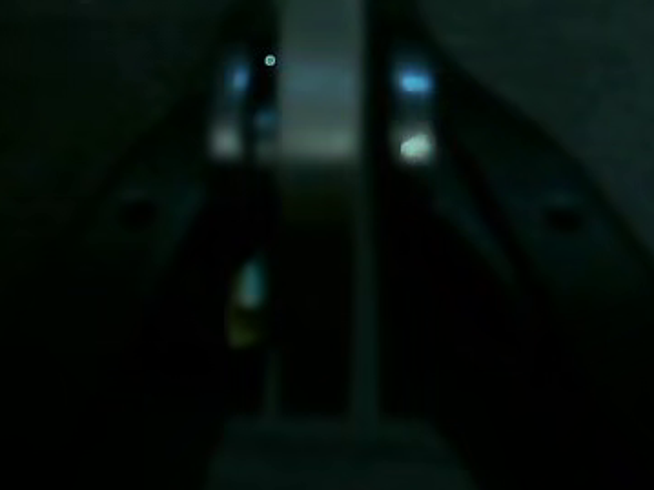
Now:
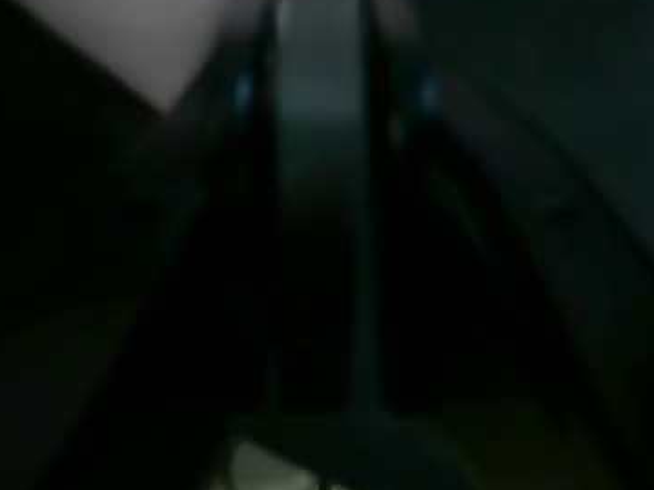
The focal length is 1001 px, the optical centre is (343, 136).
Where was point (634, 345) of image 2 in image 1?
on the gripper
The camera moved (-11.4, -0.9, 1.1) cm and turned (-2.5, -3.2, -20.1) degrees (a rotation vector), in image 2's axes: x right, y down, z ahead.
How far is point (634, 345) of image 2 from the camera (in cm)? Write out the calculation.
In image 1: it moves with the camera, so can't triangulate
Depth by eye ≈ 6.6 cm
